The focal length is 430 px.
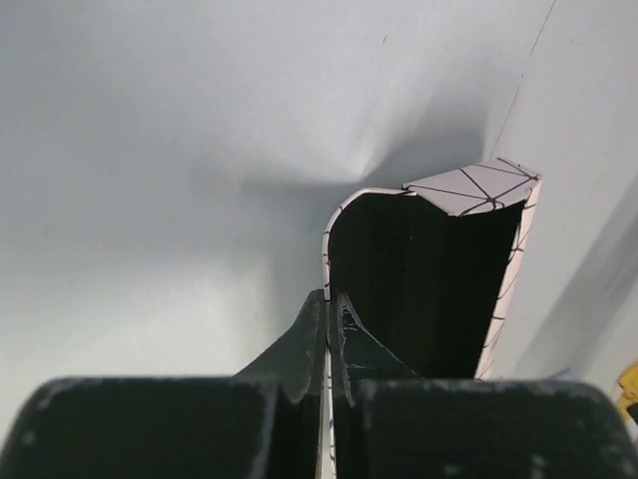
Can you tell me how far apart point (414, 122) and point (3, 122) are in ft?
0.423

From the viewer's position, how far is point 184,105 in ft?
0.400

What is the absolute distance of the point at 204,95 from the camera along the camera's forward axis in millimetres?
123

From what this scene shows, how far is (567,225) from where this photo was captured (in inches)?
10.01

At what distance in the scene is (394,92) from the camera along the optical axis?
153 mm

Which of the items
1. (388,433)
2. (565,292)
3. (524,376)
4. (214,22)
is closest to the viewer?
(388,433)

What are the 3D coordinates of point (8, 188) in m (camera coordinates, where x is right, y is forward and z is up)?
(-0.079, 0.110, 0.013)

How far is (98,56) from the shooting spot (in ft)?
0.352

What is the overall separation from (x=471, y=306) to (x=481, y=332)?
0.047ft

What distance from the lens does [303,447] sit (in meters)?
0.051

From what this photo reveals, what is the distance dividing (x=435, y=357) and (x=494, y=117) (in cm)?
11.2

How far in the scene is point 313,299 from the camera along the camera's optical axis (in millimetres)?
137

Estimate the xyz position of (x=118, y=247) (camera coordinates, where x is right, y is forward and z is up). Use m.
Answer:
(-0.061, 0.130, -0.002)

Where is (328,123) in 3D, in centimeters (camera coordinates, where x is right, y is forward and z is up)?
(0.3, 14.6, 4.0)

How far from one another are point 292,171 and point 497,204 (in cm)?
7.7

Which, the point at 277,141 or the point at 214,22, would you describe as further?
the point at 277,141

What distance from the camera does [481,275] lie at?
18.1 cm

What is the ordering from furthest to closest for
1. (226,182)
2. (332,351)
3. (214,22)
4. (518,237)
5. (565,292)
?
(565,292) > (518,237) > (226,182) > (214,22) > (332,351)

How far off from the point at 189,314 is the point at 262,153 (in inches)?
2.46

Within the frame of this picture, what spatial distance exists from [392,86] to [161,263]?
0.100 meters

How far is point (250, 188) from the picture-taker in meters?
0.143

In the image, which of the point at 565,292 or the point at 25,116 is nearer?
the point at 25,116

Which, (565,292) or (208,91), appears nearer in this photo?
(208,91)
